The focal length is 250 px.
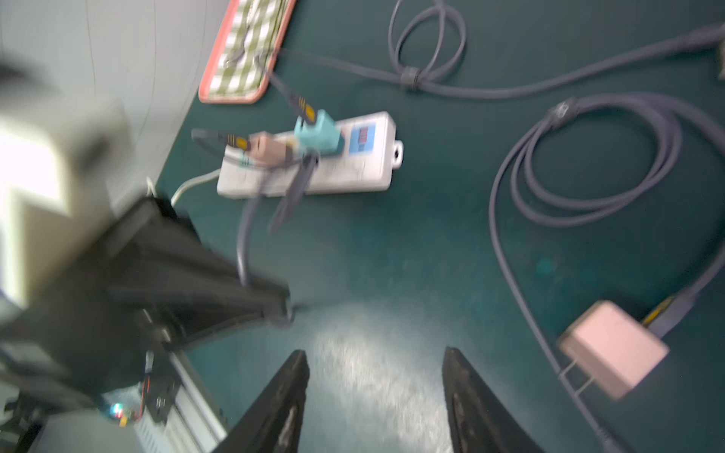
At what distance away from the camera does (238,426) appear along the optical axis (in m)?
0.061

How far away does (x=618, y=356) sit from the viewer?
17.0 centimetres

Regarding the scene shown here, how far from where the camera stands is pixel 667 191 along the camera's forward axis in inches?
7.79

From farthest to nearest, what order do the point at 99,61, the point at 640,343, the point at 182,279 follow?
the point at 99,61
the point at 640,343
the point at 182,279

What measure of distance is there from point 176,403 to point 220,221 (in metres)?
0.269

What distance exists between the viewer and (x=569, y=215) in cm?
22.3

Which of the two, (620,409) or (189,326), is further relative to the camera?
(620,409)

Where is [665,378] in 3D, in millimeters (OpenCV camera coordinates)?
(204, 103, 176)

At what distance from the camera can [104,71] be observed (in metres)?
0.502

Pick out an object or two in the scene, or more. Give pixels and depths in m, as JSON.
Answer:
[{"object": "white power strip", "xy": [350, 171], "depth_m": 0.307}, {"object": "teal adapter", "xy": [319, 133], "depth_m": 0.281}]

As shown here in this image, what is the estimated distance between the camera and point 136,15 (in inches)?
20.28

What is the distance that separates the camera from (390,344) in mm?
265

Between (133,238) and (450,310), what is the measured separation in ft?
0.782

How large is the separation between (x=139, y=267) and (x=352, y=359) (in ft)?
0.727

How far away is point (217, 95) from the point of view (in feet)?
1.738

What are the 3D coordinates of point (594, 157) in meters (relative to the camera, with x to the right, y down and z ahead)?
(0.196, -0.053, 0.224)

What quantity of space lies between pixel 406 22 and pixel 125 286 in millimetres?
416

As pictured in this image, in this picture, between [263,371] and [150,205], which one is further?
[263,371]
